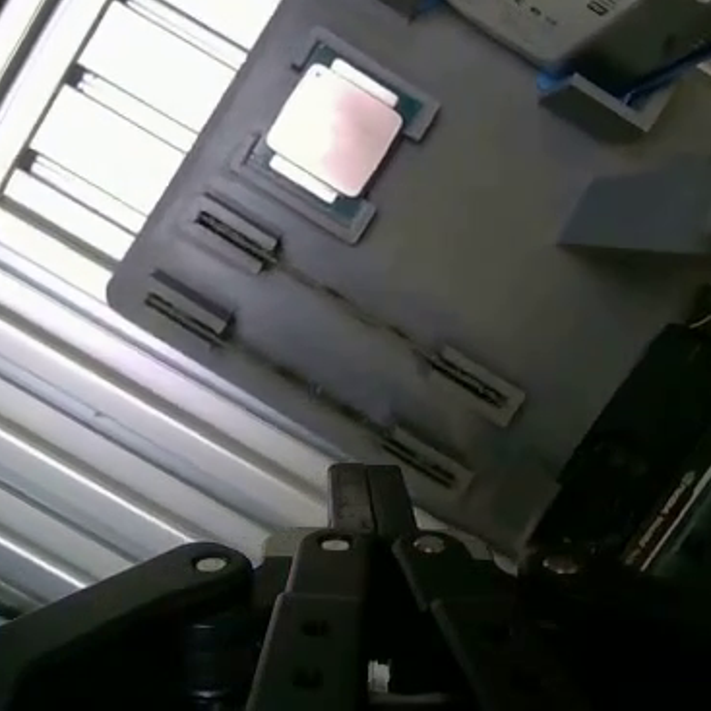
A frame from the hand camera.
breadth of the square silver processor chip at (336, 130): 4.2 cm
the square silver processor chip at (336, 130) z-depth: 29.0 cm
